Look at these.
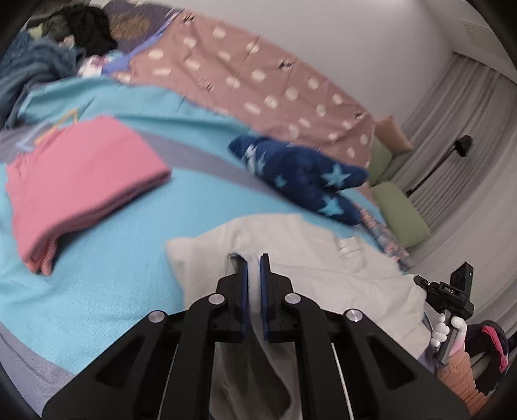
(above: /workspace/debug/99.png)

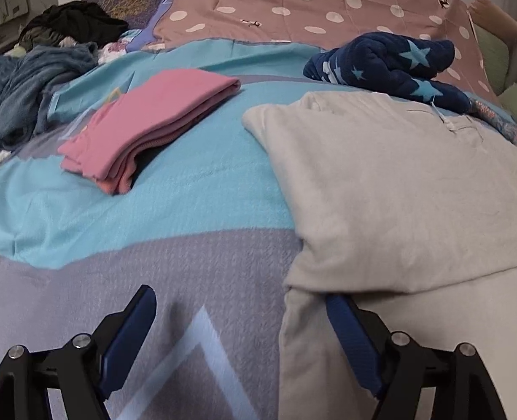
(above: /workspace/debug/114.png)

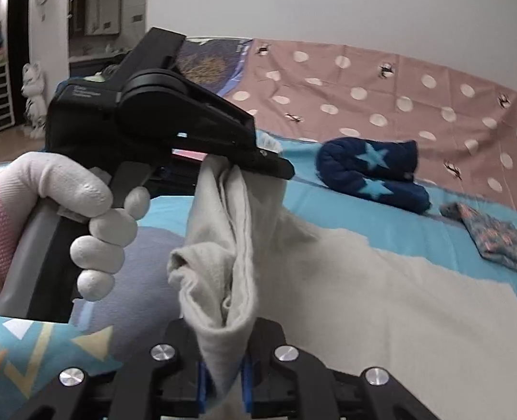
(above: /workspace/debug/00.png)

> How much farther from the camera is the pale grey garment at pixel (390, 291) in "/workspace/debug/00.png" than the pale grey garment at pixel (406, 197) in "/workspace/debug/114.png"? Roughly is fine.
122 millimetres.
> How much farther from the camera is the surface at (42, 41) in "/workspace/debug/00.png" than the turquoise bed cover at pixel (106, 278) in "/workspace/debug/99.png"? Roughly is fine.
2047 millimetres.
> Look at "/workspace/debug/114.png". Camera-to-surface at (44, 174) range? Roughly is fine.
Approx. 339 millimetres.
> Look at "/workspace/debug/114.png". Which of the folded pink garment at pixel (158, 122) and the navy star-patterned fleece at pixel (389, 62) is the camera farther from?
The navy star-patterned fleece.
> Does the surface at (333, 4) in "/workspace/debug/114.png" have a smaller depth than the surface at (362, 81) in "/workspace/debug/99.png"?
Yes.
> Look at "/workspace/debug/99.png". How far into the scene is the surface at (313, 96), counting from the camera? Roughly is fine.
Approx. 964 millimetres.
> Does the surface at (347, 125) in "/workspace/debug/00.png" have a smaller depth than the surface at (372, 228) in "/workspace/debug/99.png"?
No.
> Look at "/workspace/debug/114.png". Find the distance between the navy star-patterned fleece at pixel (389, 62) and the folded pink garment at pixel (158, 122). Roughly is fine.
Approx. 327 millimetres.
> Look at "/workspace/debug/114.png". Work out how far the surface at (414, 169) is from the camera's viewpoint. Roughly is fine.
Approx. 182 millimetres.
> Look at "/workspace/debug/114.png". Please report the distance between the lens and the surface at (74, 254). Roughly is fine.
Approx. 198 millimetres.
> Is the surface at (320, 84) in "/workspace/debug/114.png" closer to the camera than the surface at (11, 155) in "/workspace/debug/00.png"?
Yes.
